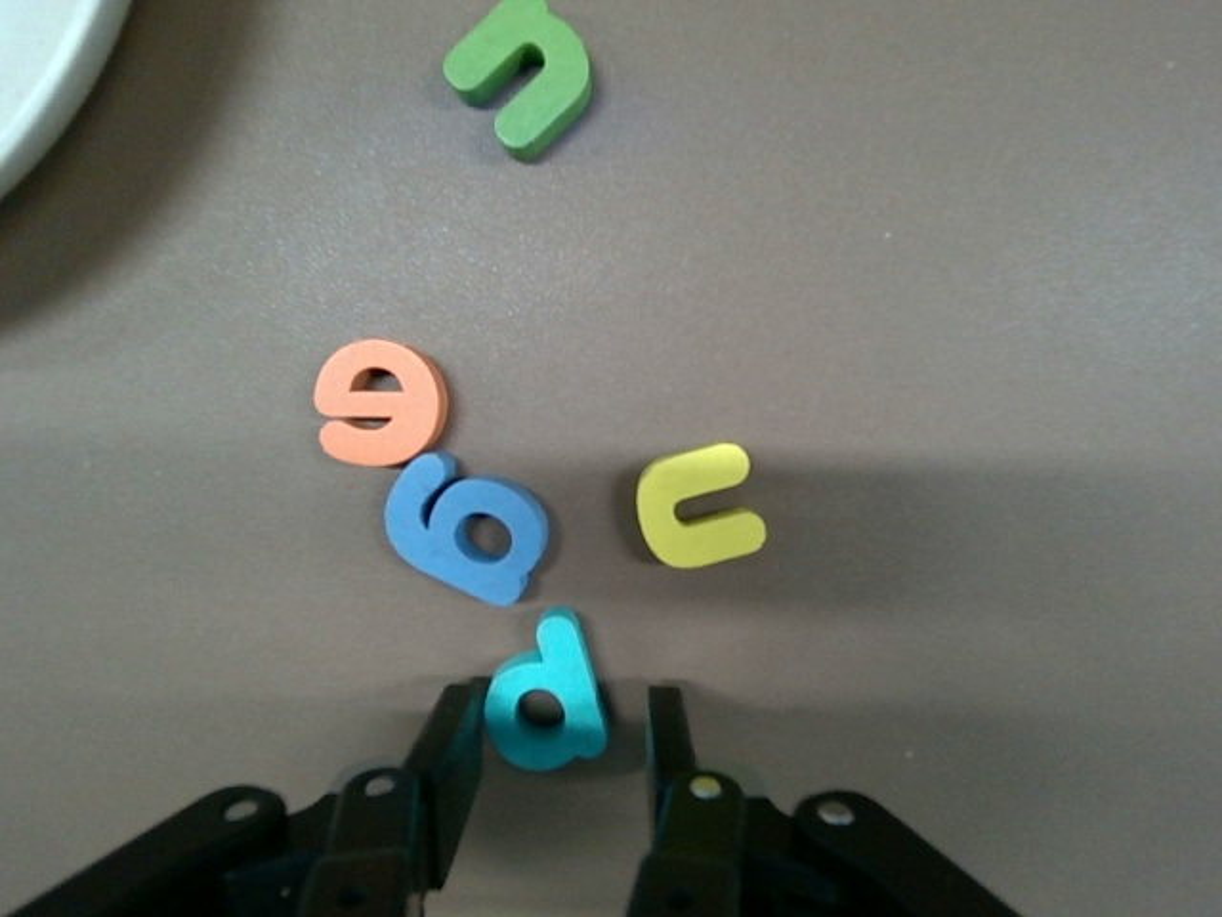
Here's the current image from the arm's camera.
I need the width of the blue foam letter at (x=468, y=530). [inches] Just the number.
=> 0.9
Estimate depth: the blue foam letter at (x=468, y=530). [inches] Just the number.
=> 6.2
From the image, estimate how long the blue foam letter at (x=468, y=530) really is. [inches] Just the number.
=> 1.3
